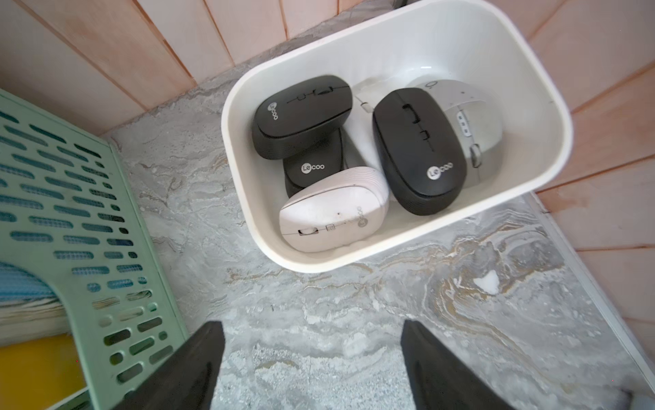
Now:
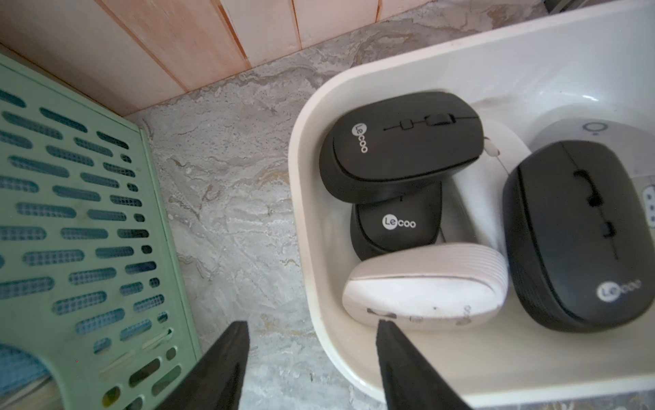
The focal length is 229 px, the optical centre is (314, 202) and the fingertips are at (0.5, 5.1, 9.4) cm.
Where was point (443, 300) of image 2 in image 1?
[341, 205]
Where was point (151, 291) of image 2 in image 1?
[131, 260]
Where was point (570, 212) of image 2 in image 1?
[403, 129]
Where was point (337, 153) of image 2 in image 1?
[259, 125]
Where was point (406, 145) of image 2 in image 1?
[302, 109]
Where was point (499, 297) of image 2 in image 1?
[379, 197]
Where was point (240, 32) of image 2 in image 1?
[183, 59]
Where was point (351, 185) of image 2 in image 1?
[273, 144]
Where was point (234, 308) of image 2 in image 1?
[203, 269]
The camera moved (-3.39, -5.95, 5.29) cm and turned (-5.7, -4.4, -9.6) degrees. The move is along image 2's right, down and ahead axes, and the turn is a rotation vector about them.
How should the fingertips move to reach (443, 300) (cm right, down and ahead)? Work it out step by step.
Same point in image 1: (341, 205)
Lens distortion: small
Without the rotation = (341, 205) rotated by (5.7, 4.4, 9.6) degrees = (360, 188)
Shift in y = 188 - 300 = -112 px
Pixels from centre = 188 - 202 = -14 px
Depth = (focal length · move down - pixels from centre · move ahead) / shift = (229 · (-5.95) - (-14) · 5.29) / (-112) = (-1362.55 - (-74.06)) / (-112) = -1288.49 / (-112) = 11.5 cm
Right of the camera ≈ 6.5 cm
Down from the camera ≈ 4.6 cm
Offset = (right, down, depth) - fingertips = (6.5, 4.6, 11.5) - (0.5, 5.1, 9.4) = (6.0, -0.5, 2.1) cm
Between the fingers? no
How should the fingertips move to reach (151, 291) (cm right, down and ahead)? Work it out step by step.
Same point in image 1: (131, 260)
Lens distortion: small
Without the rotation = (131, 260) rotated by (5.7, 4.4, 9.6) degrees = (156, 206)
Shift in y = 206 - 291 = -85 px
Pixels from centre = 206 - 202 = 4 px
Depth = (focal length · move down - pixels from centre · move ahead) / shift = (229 · (-5.95) - 4 · 5.29) / (-85) = (-1362.55 - 21.16) / (-85) = -1383.71 / (-85) = 16.3 cm
Right of the camera ≈ -11.6 cm
Down from the camera ≈ 5.9 cm
Offset = (right, down, depth) - fingertips = (-11.6, 5.9, 16.3) - (0.5, 5.1, 9.4) = (-12.1, 0.8, 6.9) cm
Between the fingers? no
